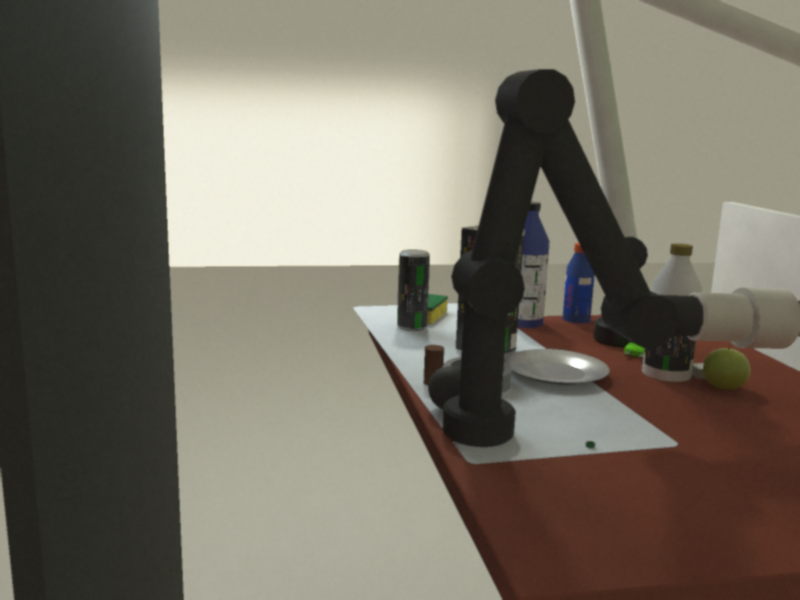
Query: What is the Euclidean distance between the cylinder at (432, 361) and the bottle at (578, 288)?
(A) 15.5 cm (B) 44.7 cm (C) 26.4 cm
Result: (B)
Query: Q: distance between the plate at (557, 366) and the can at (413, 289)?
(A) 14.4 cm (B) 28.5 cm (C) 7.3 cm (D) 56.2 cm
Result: (B)
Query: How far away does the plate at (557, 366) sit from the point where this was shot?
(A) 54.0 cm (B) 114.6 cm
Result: (B)
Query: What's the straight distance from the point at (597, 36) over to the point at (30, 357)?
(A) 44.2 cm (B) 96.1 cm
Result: (B)
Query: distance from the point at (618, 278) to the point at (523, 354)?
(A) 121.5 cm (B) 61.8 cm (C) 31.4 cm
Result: (C)
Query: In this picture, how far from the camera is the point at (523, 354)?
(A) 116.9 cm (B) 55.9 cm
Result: (A)
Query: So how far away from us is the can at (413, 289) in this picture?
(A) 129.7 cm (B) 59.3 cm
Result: (A)
